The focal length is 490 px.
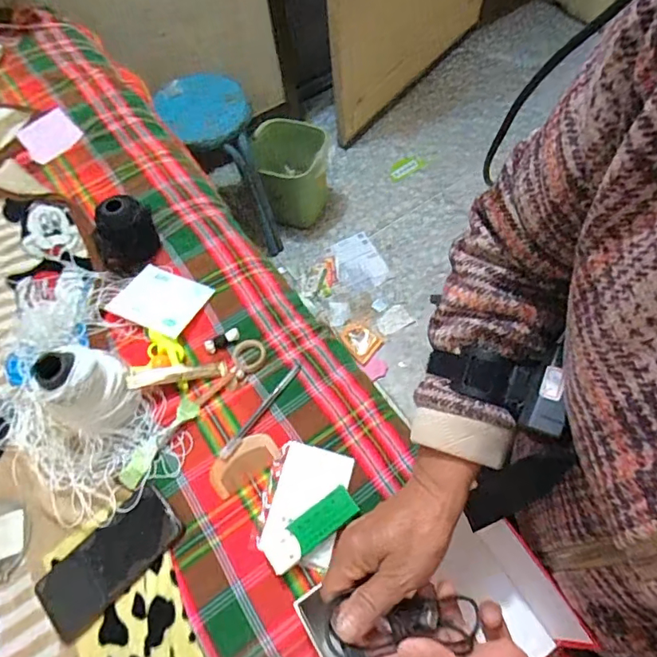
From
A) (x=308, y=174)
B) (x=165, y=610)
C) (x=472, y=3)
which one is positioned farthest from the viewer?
(x=472, y=3)

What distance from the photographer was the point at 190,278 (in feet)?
2.350

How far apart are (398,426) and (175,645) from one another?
0.336m

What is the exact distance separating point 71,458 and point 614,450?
1.920ft

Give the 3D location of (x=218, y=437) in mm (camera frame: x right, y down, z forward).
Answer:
(-135, 134, 603)

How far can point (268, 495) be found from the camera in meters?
0.565

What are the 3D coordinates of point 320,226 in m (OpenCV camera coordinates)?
(-0.025, -0.331, 1.589)

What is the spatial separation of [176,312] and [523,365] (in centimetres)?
47.5

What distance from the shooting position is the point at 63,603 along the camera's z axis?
0.535 m

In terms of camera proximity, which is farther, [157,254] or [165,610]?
[157,254]

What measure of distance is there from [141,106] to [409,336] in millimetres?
863

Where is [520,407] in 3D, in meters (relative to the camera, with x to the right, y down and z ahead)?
(0.139, 0.057, 0.355)

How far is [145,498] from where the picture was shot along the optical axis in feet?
1.868

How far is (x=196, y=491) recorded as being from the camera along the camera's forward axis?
0.574 m

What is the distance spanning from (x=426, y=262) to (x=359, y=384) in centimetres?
94.8

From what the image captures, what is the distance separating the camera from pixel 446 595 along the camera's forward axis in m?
0.358

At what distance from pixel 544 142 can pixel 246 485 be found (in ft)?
1.527

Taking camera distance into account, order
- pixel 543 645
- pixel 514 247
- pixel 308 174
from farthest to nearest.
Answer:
1. pixel 308 174
2. pixel 543 645
3. pixel 514 247

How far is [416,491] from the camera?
14.28 inches

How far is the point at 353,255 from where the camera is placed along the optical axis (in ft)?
5.016

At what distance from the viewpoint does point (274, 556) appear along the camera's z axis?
515 millimetres

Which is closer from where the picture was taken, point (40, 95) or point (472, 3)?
point (40, 95)

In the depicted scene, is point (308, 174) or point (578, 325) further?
point (308, 174)
